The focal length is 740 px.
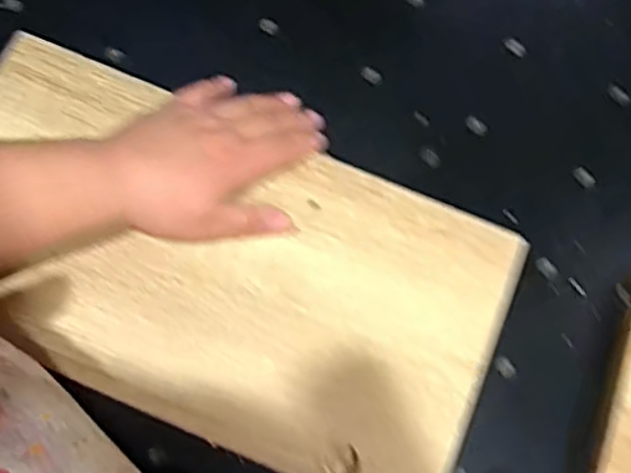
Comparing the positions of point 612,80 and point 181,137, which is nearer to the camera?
point 181,137

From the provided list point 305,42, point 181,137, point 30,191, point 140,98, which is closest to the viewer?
point 30,191

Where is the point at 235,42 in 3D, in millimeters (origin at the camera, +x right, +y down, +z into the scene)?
(-58, -140, 544)

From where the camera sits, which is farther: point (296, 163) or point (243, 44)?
point (243, 44)

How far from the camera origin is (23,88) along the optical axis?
0.490m

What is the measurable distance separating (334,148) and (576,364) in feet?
0.693

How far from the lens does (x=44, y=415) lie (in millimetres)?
279

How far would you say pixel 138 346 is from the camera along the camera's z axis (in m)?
0.439

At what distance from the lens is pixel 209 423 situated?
0.429m

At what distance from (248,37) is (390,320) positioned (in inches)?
9.32

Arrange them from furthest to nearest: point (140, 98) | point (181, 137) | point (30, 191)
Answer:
point (140, 98) > point (181, 137) > point (30, 191)

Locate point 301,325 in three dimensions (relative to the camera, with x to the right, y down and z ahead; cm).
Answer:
(-0.9, 5.5, 45.0)

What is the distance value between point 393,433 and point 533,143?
0.236 m

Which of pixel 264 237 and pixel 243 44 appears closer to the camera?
pixel 264 237

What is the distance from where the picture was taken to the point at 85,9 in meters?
0.547

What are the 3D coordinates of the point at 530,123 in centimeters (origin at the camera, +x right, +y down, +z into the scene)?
(15.4, -8.0, 54.0)

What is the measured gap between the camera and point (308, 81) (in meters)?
0.530

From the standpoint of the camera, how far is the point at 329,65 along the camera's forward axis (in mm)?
540

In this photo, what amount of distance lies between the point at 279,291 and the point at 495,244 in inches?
5.71

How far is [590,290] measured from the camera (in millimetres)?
497

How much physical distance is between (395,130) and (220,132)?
0.131 meters

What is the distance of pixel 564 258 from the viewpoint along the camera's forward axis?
502 mm

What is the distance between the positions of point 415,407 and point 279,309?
0.101 m
